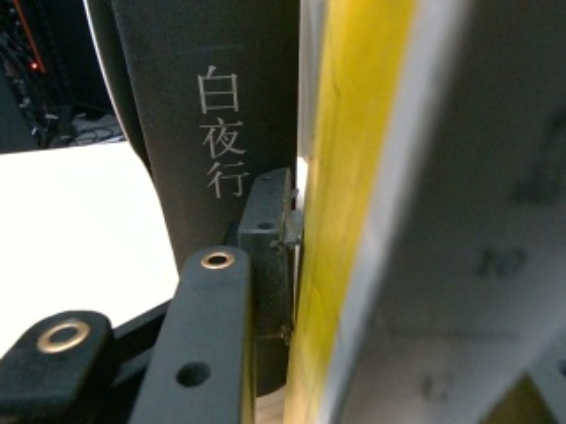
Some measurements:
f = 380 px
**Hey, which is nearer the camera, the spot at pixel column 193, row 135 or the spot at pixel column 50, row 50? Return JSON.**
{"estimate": "spot at pixel column 193, row 135"}

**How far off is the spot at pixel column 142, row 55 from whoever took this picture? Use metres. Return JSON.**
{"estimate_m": 0.089}

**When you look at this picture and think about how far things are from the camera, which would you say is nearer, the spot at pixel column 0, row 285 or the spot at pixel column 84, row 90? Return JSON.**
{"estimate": "spot at pixel column 0, row 285"}

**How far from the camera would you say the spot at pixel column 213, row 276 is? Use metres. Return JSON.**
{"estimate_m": 0.072}

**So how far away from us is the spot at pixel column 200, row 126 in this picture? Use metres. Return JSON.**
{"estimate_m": 0.099}

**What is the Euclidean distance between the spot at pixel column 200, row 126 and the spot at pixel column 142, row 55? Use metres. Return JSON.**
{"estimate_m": 0.020}

